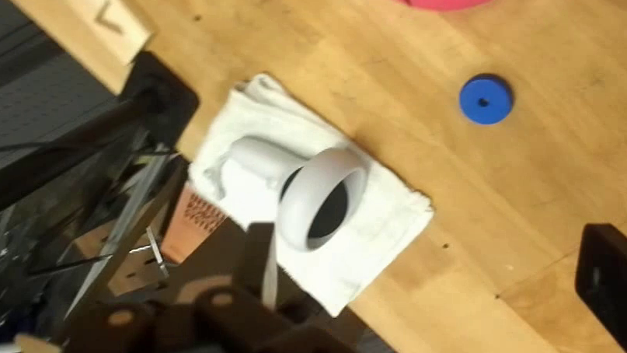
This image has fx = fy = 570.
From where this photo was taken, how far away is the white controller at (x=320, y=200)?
441 mm
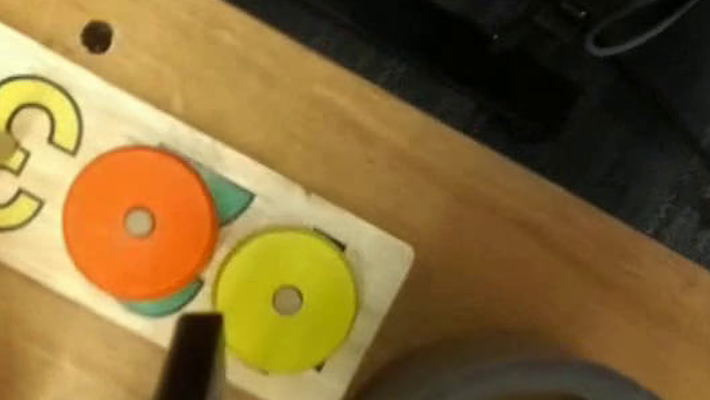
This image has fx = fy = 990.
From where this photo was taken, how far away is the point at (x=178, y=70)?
266 mm
